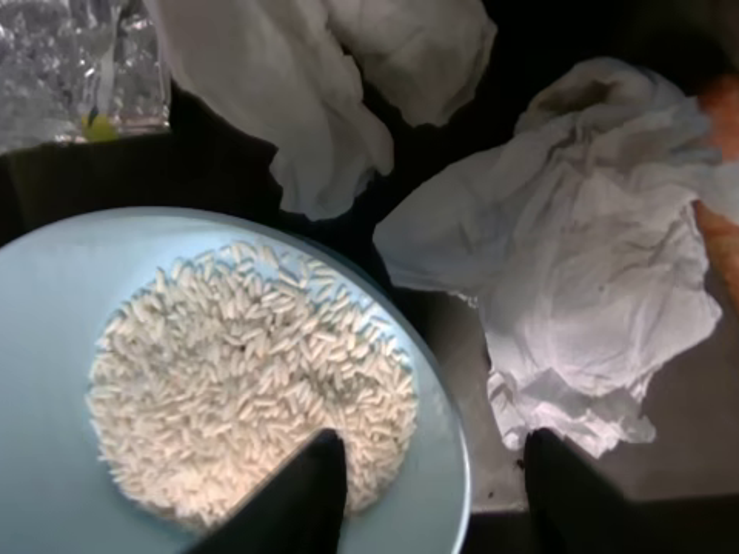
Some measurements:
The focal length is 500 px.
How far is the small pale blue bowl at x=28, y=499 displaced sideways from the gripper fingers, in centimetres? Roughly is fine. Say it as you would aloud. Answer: Ten centimetres to the left.
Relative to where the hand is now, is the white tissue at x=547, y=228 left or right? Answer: Right.
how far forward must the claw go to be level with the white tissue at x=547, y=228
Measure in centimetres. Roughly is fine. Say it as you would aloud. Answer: Three centimetres.
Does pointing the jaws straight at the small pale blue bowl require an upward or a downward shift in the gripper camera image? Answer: Down.
